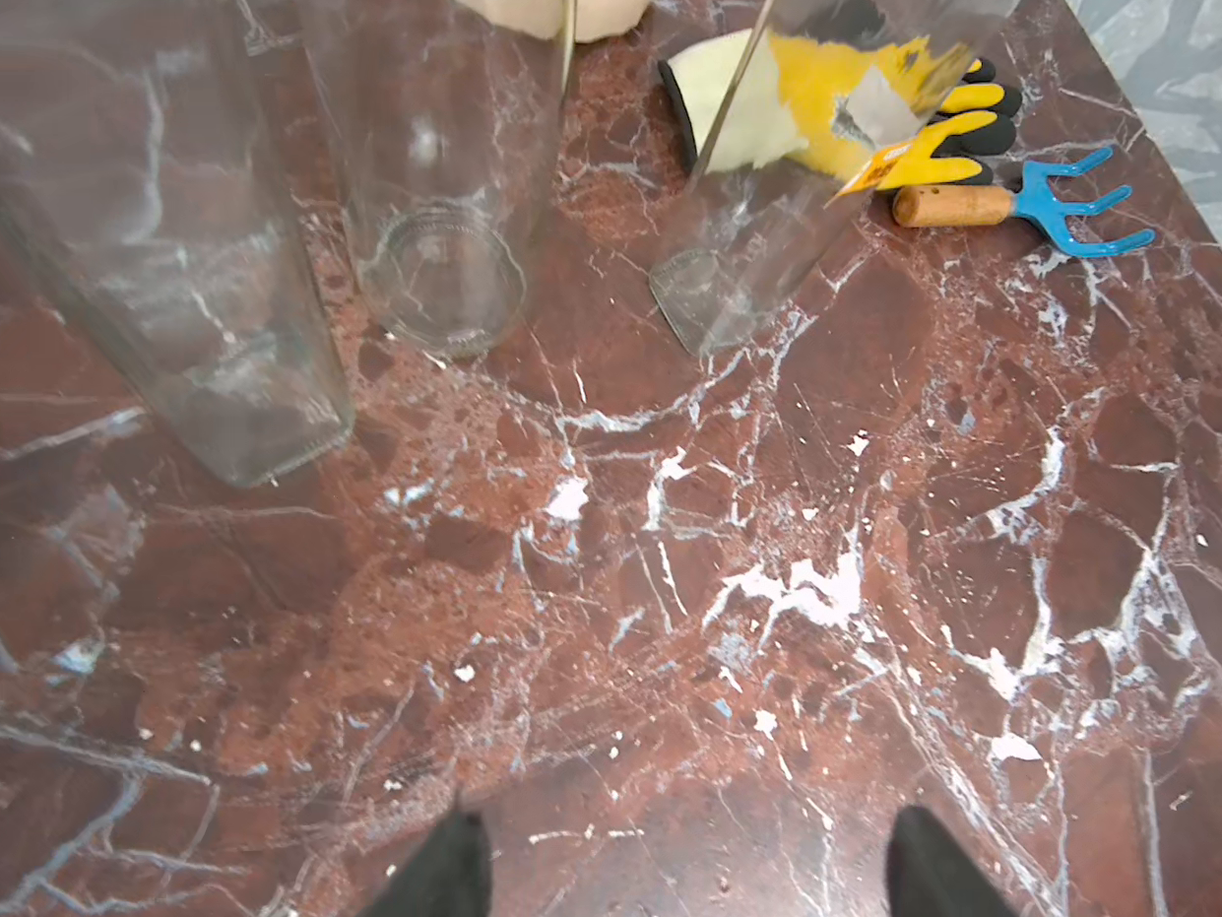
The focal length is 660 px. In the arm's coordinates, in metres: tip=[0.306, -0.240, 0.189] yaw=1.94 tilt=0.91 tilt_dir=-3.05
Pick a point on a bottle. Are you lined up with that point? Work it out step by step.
Bottle: pixel (29, 14)
Spot straight below the gripper: (533, 792)
Gap right in the image ≈ -0.105 m
Gap up in the image ≈ 0.108 m
Image right, in the arm's axes = (cos(yaw), sin(yaw)) = (cos(1.94), sin(1.94)) = (-0.361, 0.933)
Image up, in the arm's axes = (-sin(yaw), cos(yaw)) = (-0.933, -0.361)
Move = gap right × image right + gap up × image up = -0.105 × (-0.361, 0.933) + 0.108 × (-0.933, -0.361) = (-0.063, -0.137) m
Goal = tip + move = (0.306, -0.240) + (-0.063, -0.137) = (0.243, -0.377) m
Length of the move = √((-0.063)² + (-0.137)²) = 0.151 m
Lined up (within 0.02 m)? 0.151 ≥ 0.02, so no
